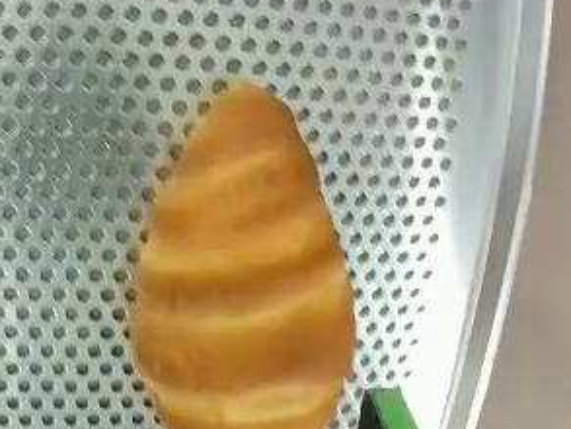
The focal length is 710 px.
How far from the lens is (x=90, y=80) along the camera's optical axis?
0.678 feet

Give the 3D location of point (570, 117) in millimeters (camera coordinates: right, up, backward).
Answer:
(114, 37, -265)

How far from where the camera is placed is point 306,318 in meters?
0.199

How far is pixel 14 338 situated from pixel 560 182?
21.4cm

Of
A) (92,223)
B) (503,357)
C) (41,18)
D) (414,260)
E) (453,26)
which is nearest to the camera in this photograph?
(41,18)

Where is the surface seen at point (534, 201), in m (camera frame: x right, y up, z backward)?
(0.100, 0.005, -0.270)

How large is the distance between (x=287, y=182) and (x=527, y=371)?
164mm

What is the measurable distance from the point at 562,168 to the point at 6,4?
0.213 metres

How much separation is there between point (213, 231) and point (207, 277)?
0.52 inches

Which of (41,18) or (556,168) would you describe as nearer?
(41,18)

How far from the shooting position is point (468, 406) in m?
0.278

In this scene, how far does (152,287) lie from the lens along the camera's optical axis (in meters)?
0.202

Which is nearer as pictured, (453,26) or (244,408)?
(244,408)

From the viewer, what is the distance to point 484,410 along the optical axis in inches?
11.61

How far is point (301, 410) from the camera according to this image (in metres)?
0.206

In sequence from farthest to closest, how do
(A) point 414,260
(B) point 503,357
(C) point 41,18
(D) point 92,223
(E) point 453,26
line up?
(B) point 503,357 → (A) point 414,260 → (E) point 453,26 → (D) point 92,223 → (C) point 41,18

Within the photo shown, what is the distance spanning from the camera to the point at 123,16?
0.663 ft

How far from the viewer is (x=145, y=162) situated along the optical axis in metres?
0.218

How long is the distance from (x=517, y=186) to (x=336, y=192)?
0.231 feet

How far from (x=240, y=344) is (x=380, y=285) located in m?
0.080

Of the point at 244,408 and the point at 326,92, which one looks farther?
the point at 326,92

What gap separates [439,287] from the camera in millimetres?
266

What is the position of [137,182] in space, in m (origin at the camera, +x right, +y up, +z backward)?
(-0.046, 0.010, -0.219)
